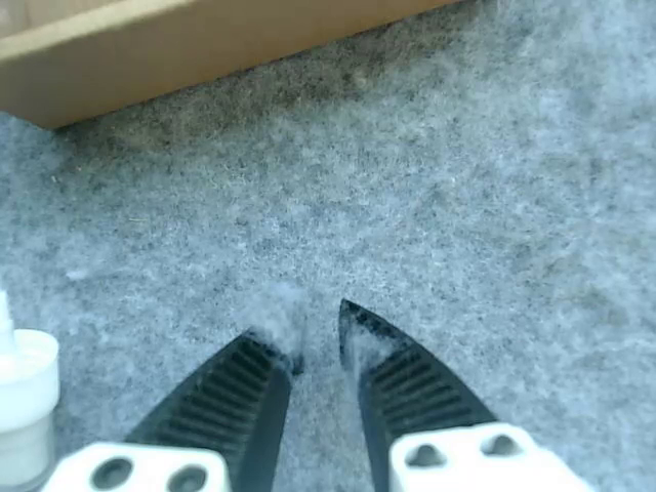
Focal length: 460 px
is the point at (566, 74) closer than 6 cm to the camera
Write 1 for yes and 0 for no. 0
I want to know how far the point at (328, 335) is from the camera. 12.9 cm
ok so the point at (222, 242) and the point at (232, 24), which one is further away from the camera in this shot the point at (222, 242)
